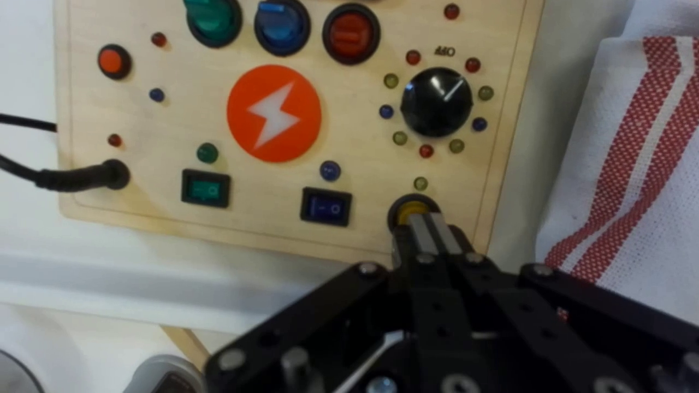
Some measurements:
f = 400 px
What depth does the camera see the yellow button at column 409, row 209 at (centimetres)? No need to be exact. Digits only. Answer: 17
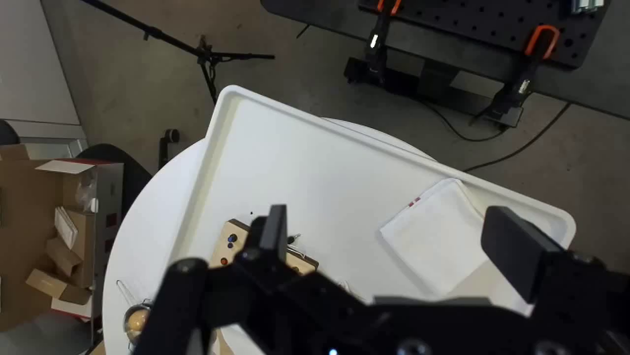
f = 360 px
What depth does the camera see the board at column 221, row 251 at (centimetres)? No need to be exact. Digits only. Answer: 71
